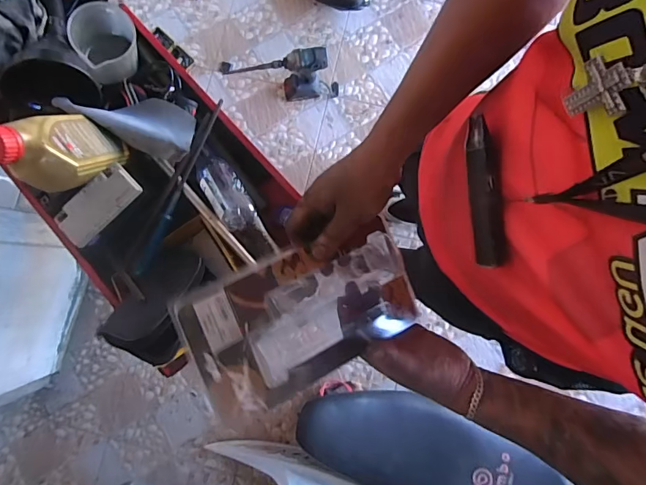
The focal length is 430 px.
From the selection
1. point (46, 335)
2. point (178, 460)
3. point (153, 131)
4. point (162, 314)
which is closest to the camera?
point (162, 314)

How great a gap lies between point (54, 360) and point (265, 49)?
118.2 centimetres

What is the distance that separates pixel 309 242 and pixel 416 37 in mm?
1219

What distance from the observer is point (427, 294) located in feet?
3.897

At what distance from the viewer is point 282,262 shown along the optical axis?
437mm

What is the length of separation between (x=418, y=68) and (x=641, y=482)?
37.4 centimetres

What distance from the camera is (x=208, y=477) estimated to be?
132.5 cm

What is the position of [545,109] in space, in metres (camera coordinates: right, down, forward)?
(0.152, -0.093, 0.306)

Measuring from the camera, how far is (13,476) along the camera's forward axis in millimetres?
1296

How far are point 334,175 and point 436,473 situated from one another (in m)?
1.072

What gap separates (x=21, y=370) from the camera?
3.641ft

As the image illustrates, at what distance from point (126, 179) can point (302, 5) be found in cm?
113.3

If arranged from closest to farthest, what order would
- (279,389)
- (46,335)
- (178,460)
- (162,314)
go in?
(279,389)
(162,314)
(46,335)
(178,460)

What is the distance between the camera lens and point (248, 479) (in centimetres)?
134.1

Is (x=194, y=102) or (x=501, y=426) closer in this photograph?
(x=501, y=426)

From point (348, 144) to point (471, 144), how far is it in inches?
41.93

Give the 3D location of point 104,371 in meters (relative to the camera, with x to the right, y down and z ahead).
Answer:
(-0.680, 0.392, 1.333)

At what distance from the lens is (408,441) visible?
124.4 cm

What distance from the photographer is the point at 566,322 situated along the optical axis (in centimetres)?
31.0

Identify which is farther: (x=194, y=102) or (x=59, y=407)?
(x=59, y=407)

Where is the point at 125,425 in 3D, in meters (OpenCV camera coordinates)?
(-0.601, 0.546, 1.325)

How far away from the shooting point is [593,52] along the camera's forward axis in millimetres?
235

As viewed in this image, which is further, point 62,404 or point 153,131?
point 62,404
